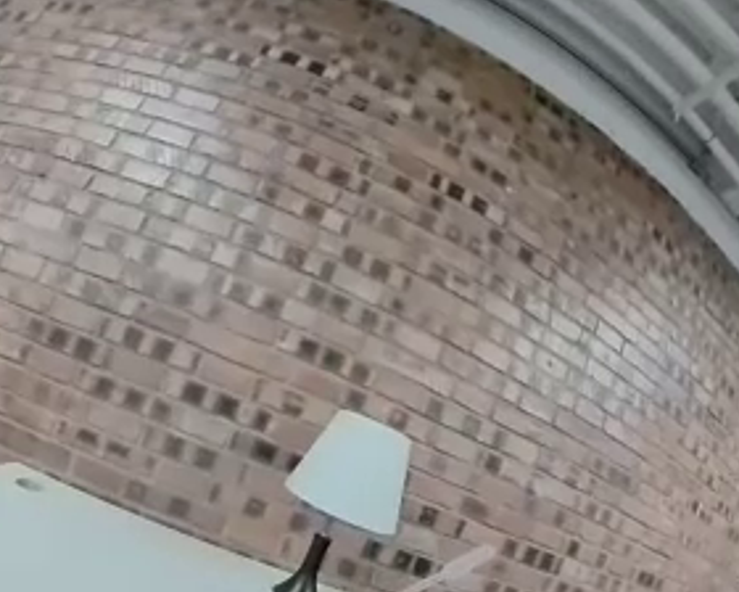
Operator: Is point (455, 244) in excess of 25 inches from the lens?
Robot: Yep
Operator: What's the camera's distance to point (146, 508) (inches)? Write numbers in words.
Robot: Twenty-six inches
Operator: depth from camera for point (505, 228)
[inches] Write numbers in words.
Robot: Forty-four inches
